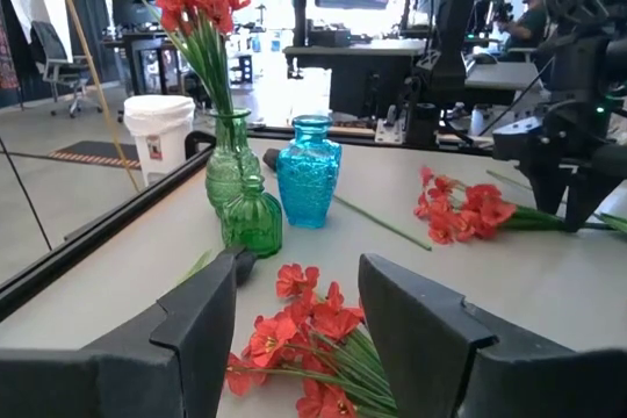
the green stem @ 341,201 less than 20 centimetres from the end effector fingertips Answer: nope
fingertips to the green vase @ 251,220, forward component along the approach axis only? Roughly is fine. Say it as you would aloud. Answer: twenty-seven centimetres
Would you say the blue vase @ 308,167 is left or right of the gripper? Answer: right
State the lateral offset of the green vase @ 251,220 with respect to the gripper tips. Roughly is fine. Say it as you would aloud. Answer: two centimetres left
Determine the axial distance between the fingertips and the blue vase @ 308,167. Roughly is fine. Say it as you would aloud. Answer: thirty-two centimetres
